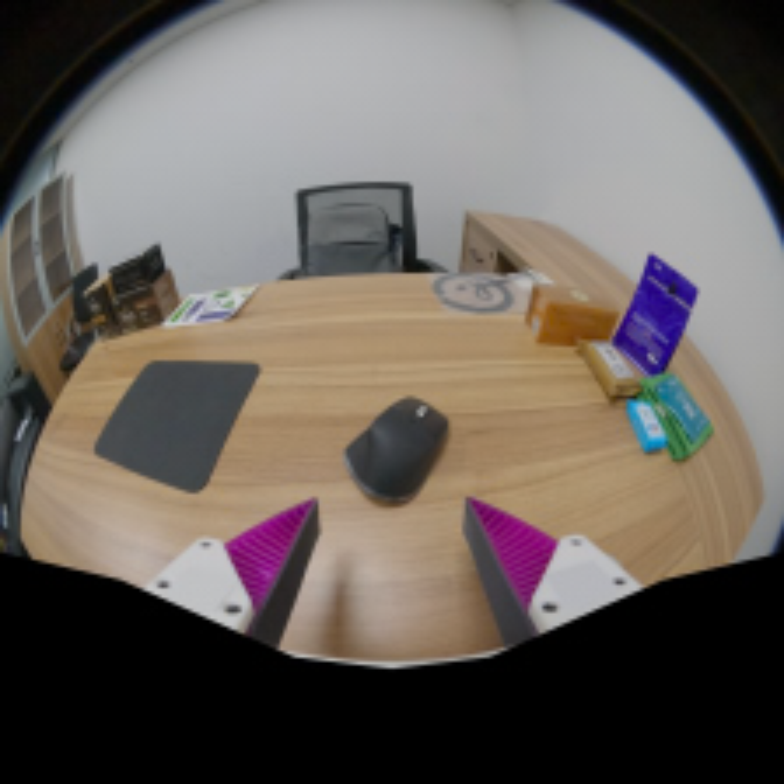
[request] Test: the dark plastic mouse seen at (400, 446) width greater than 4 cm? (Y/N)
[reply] Y
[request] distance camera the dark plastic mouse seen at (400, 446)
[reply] 263 mm
